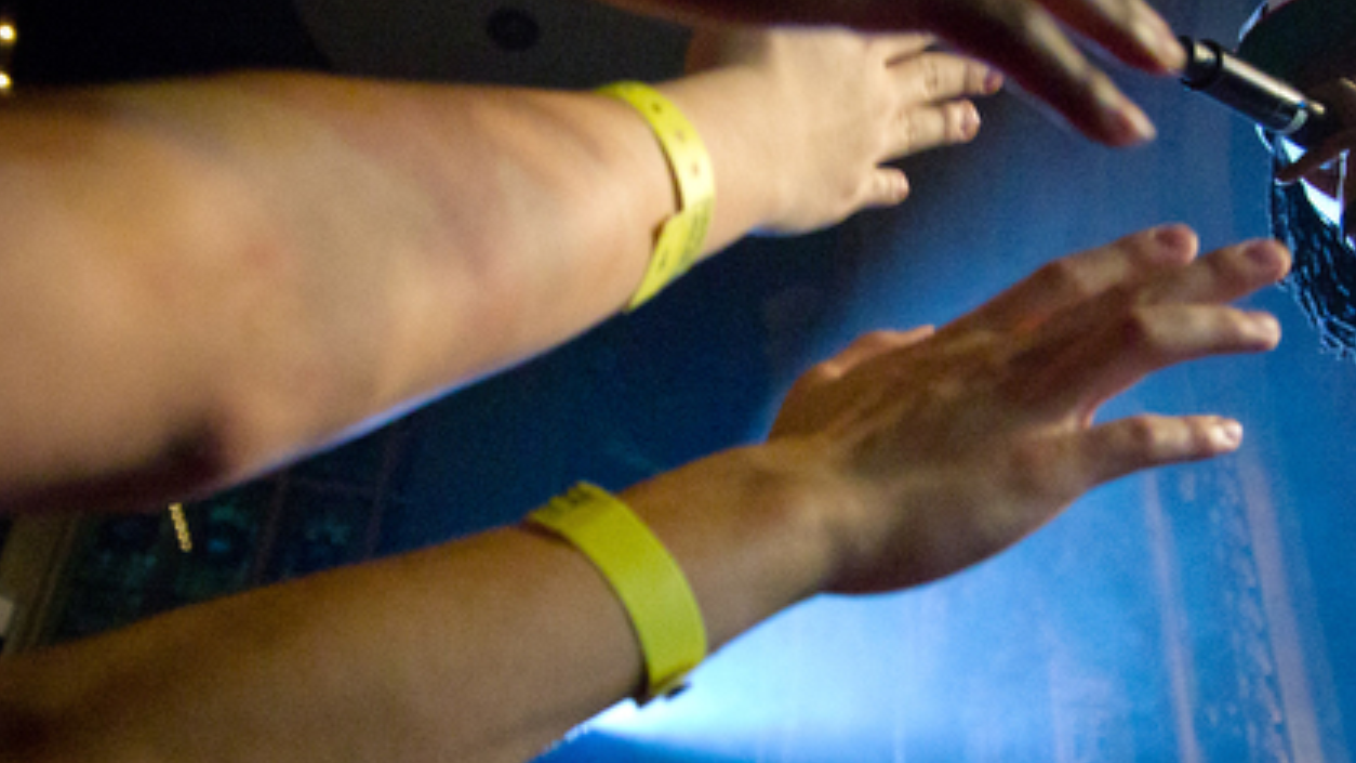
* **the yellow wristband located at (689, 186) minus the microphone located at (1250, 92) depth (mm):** -228
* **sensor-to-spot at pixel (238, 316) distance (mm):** 337
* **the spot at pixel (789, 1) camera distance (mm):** 364
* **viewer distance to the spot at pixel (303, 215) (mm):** 351
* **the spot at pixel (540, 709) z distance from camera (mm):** 331
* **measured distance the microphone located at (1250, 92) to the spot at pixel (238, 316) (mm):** 551
